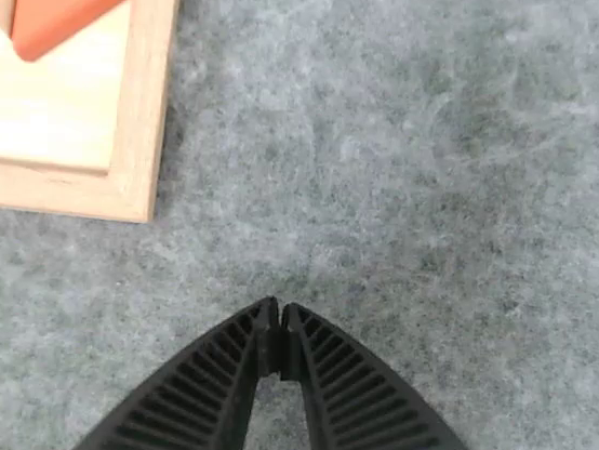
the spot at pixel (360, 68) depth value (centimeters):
14.6
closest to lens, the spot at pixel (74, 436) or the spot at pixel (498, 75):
spot at pixel (74, 436)
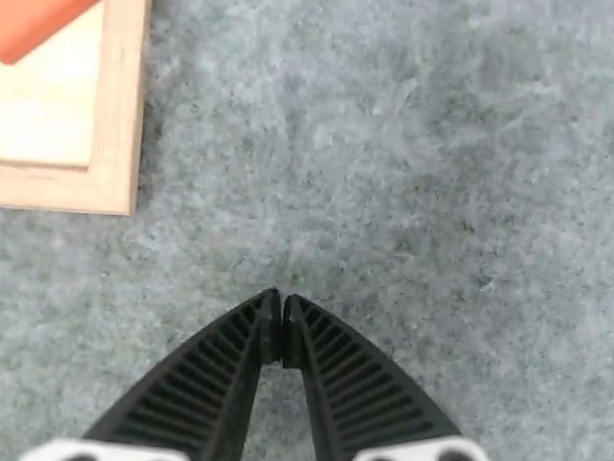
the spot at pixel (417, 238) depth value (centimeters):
14.7
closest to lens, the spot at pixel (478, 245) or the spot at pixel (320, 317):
spot at pixel (320, 317)
